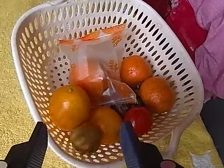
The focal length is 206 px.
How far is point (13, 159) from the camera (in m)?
0.081
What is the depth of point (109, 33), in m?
0.216
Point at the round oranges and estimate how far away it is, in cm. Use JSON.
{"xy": [69, 107], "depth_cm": 16.9}
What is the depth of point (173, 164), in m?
0.076
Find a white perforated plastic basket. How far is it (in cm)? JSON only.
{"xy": [35, 53], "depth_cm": 22.0}
